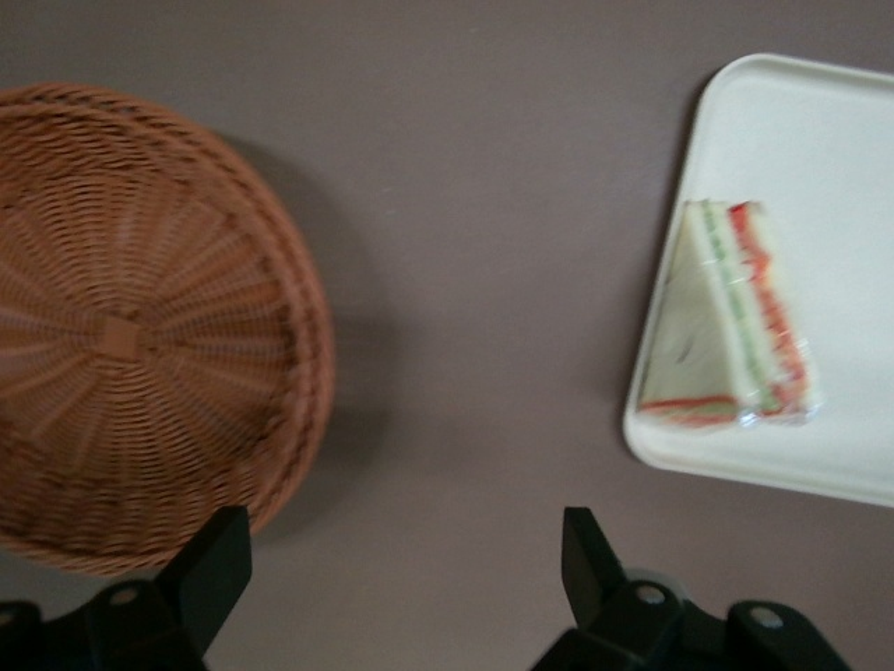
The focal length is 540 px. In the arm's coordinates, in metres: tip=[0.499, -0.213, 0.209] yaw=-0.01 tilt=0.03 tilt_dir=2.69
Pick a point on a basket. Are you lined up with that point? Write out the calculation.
Basket: at (126, 336)
Going straight down, the gripper lands at: (439, 373)
Offset right in the picture ≈ -0.202 m
Offset up in the picture ≈ 0.030 m
Picture right, in the arm's axes = (cos(yaw), sin(yaw)) = (cos(-0.01), sin(-0.01)) = (1.000, -0.010)
Picture up, in the arm's axes = (-sin(yaw), cos(yaw)) = (0.010, 1.000)
Move = offset right × picture right + offset up × picture up = -0.202 × (1.000, -0.010) + 0.030 × (0.010, 1.000) = (-0.202, 0.032) m
Target = tip + move = (0.499, -0.213) + (-0.202, 0.032) = (0.297, -0.181) m
Distance to move = √((-0.202)² + 0.032²) = 0.205 m
Lined up (within 0.02 m)? 0.205 ≥ 0.02, so no
